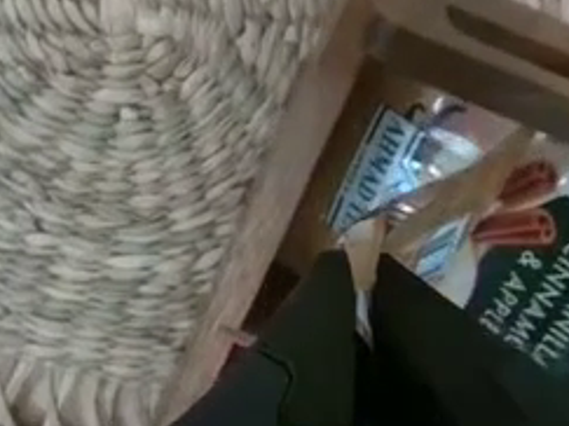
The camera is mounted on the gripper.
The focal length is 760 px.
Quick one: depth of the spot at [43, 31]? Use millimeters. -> The distance from the camera to the spot at [43, 31] is 193 millimeters.
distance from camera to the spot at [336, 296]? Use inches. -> The z-distance from the camera to the spot at [336, 296] is 3.4 inches.
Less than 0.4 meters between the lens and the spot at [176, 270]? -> Yes.
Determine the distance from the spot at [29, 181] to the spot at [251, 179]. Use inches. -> Between the spot at [29, 181] and the spot at [251, 179], the distance is 2.5 inches.
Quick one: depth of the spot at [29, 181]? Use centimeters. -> From the viewpoint of this photo, the spot at [29, 181] is 21.5 centimeters away.
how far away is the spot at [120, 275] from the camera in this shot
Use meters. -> Seen from the camera, the spot at [120, 275] lies at a depth of 0.227 meters.
